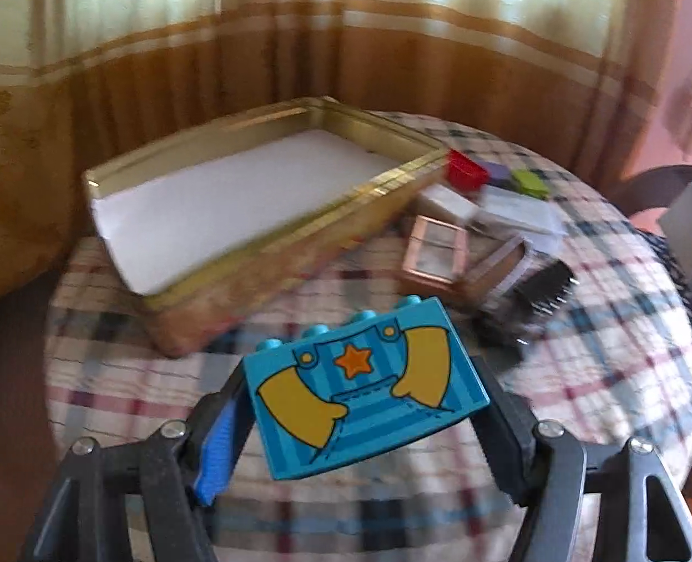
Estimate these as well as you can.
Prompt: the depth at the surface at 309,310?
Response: 210 millimetres

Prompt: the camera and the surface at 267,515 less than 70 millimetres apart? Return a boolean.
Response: false

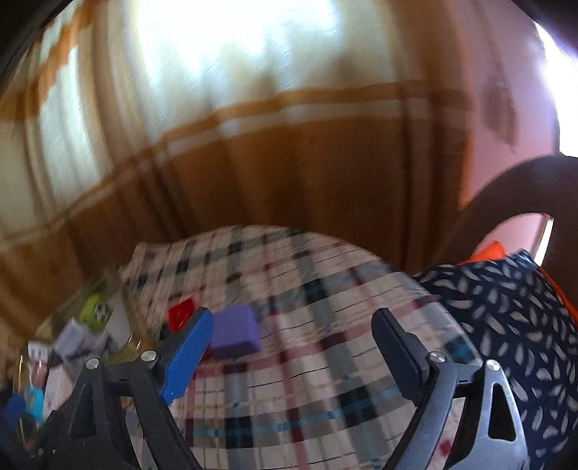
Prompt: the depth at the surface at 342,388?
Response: 121 millimetres

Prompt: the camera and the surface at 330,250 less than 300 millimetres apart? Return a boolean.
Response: true

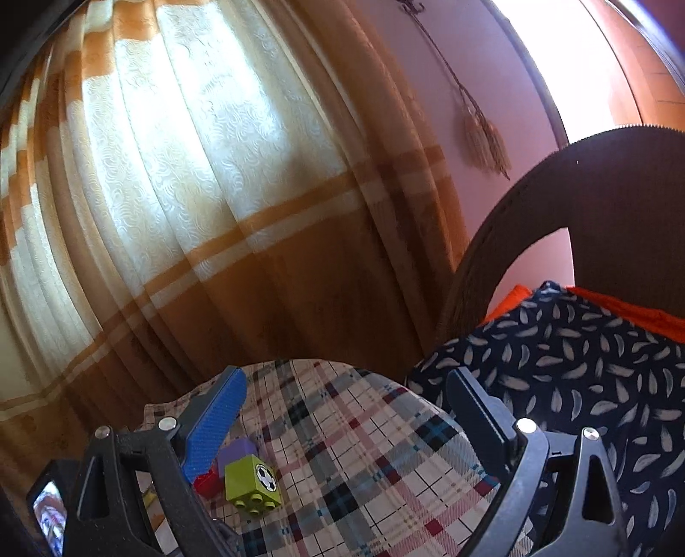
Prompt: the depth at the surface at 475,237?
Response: 364 millimetres

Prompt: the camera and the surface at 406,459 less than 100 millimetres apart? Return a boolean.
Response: false

